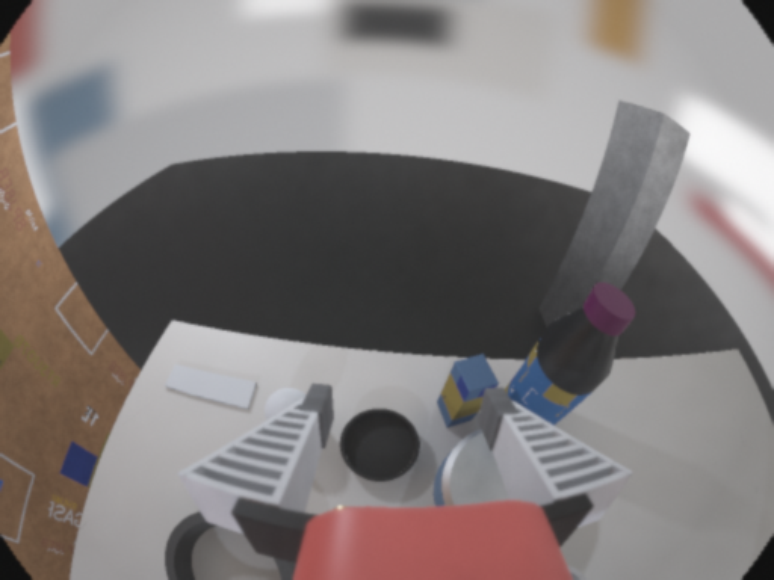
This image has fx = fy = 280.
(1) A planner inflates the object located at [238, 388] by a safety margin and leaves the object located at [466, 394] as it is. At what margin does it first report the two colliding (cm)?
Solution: 16 cm.
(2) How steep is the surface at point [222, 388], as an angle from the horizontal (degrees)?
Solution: 0 degrees.
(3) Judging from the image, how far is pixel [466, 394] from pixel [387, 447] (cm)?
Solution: 7 cm.
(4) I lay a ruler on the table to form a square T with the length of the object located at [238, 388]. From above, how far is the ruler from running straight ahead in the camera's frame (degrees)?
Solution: 2 degrees.
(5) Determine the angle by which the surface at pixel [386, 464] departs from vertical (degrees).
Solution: 90 degrees.
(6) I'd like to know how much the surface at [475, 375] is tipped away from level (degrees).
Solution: 0 degrees.
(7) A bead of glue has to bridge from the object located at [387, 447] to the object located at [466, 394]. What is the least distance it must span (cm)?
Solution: 3 cm.
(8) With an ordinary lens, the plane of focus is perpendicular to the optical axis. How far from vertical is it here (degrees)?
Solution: 42 degrees.
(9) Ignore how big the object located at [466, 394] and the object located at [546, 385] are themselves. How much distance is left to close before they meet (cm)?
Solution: 2 cm.
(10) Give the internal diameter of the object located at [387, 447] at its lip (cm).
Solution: 5 cm.
